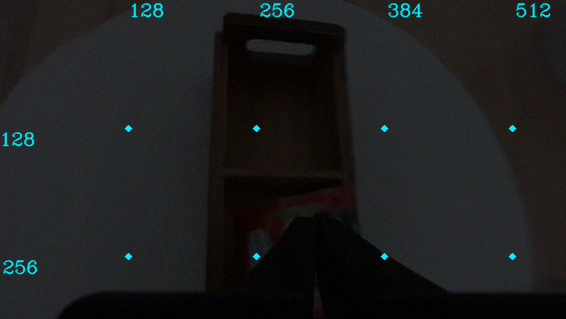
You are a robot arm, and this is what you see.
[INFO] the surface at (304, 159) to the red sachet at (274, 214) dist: 5 cm
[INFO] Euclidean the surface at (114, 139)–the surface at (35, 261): 8 cm
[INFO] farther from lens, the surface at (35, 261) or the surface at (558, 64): The surface at (558, 64)
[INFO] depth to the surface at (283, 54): 21 cm
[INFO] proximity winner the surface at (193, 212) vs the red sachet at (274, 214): The red sachet at (274, 214)
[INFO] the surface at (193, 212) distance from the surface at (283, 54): 11 cm
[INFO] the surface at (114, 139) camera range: 20 cm
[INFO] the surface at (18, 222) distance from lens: 18 cm
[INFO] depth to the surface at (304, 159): 21 cm
